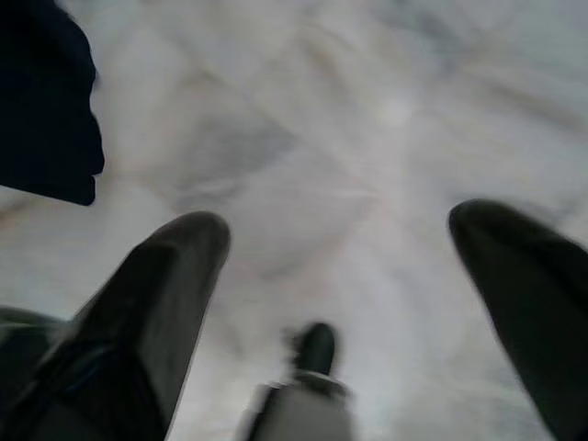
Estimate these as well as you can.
viewer distance to pixel column 513, row 82	707 mm
estimated depth of pixel column 124, row 78	740 mm
distance from pixel column 242, row 46 to pixel column 521, row 125	561 mm
pixel column 122, row 19 camera distance	757 mm
range to pixel column 333, row 360	489 mm
